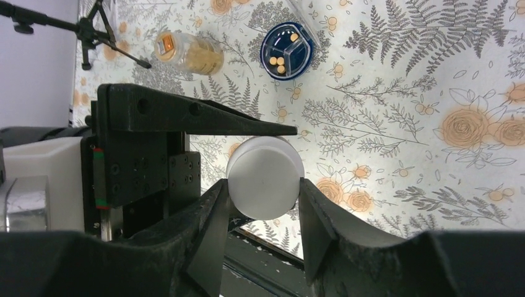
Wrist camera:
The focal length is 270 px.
Find the distance between the round blue divided case at (278, 47) and the camera. Report lengths in centimeters.
Answer: About 35.9cm
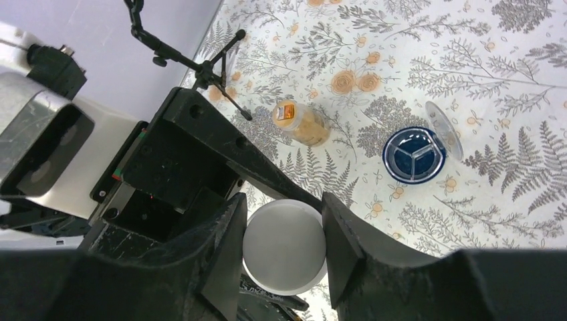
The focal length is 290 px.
Find the distance between the bottle at (301, 123) and the camera. Report lengths in centimeters.
Answer: About 38.5cm
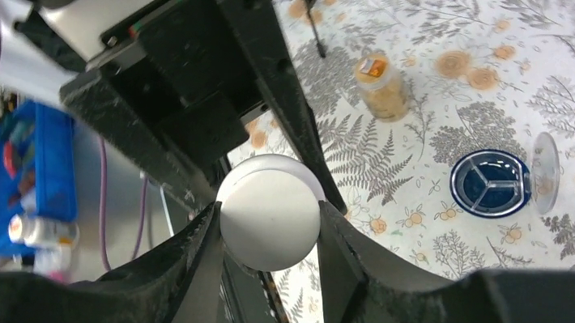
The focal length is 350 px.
Find the distance between the white bottle at (39, 232) and the camera. Report lengths in centimeters.
Answer: About 64.0cm
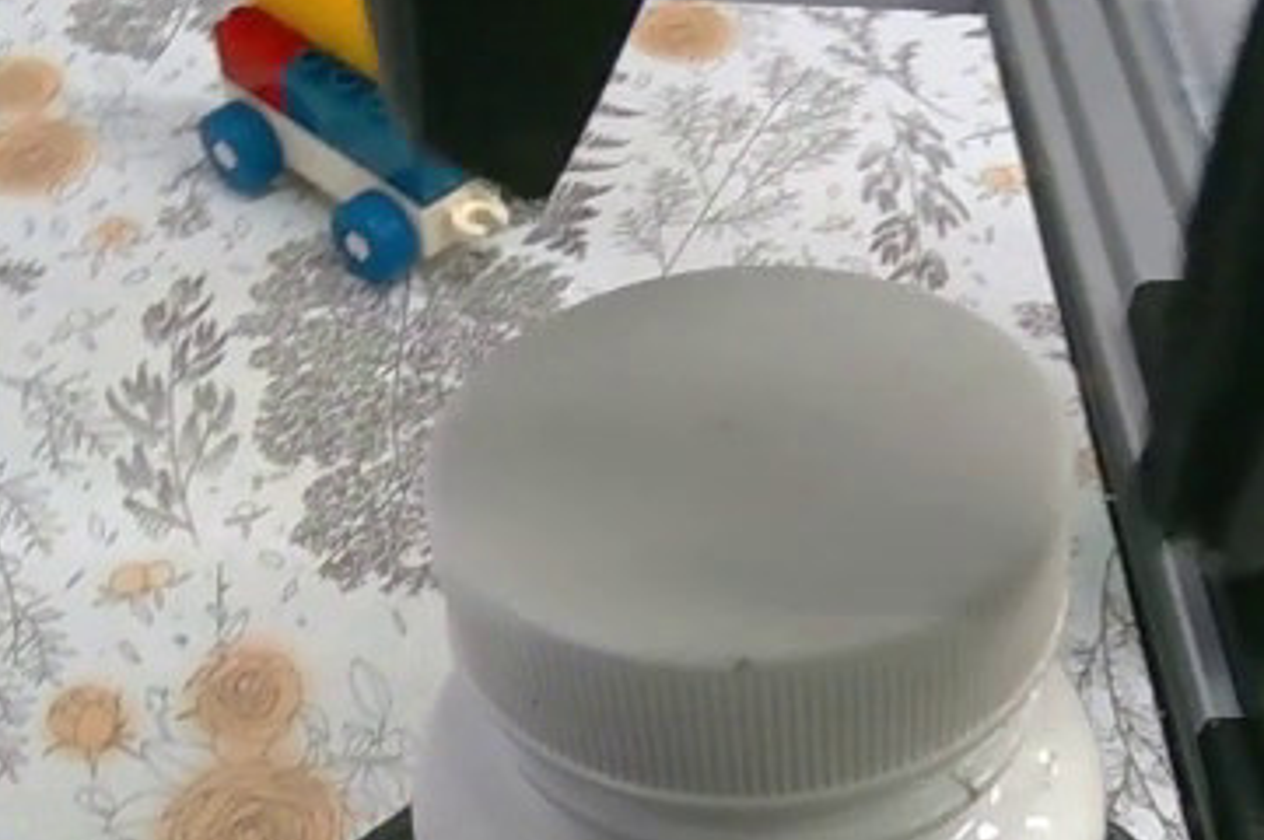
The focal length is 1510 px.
Find the distance between the white plastic pill bottle at (754, 806) and the camera. Report lengths in centimeters.
Answer: About 8.6cm
